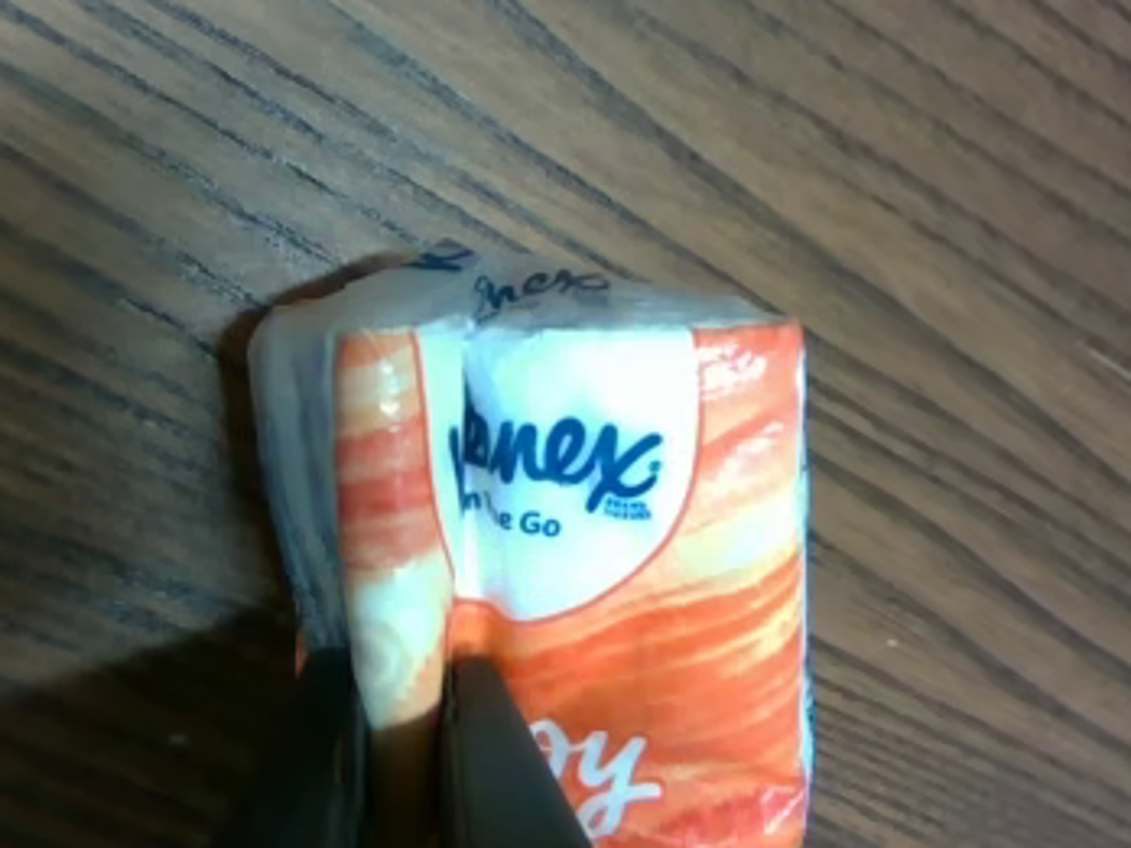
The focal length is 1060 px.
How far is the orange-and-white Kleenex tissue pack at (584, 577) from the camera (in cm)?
9.6
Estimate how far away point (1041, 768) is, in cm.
14.1
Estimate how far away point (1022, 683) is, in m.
0.139
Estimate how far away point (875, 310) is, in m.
0.131
